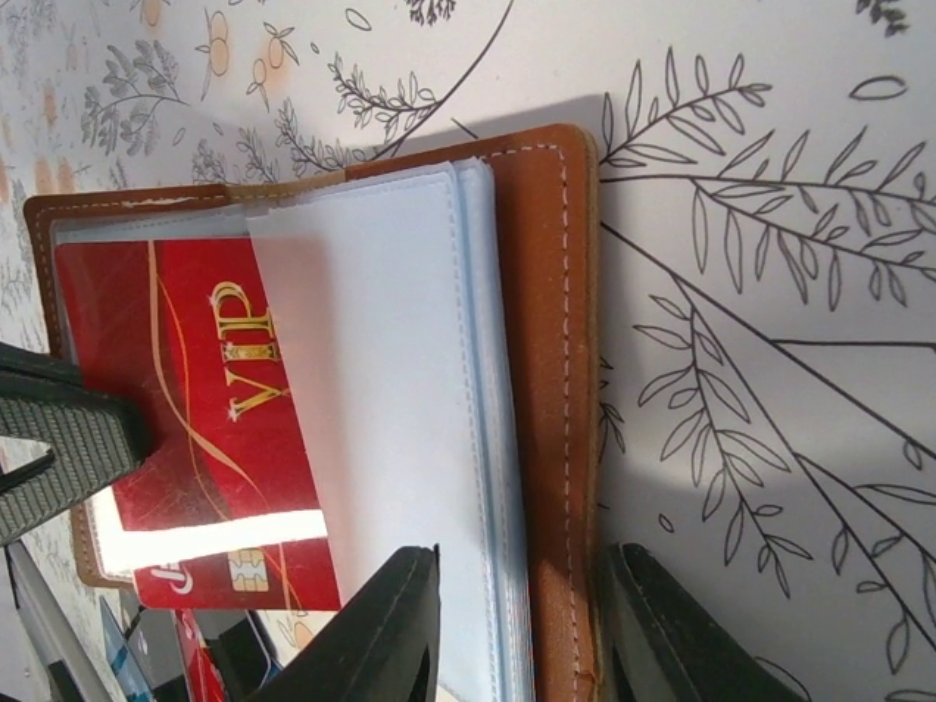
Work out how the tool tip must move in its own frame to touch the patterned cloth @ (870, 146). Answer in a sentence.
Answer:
The move is 1.4in right, 2.5in up and 0.1in back.
